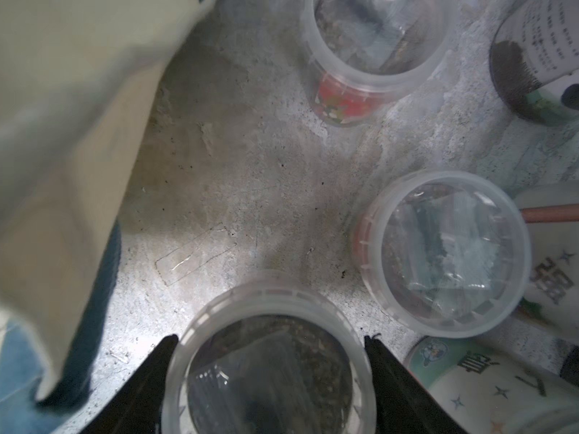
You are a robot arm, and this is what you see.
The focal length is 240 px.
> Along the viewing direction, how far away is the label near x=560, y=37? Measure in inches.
5.3 in
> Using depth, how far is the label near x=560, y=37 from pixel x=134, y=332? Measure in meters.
0.292 m
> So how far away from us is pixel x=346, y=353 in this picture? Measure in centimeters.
8.2 cm
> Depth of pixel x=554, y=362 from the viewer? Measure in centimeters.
17.8 cm
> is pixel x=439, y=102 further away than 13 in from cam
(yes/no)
No
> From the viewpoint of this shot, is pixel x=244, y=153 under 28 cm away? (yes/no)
Yes
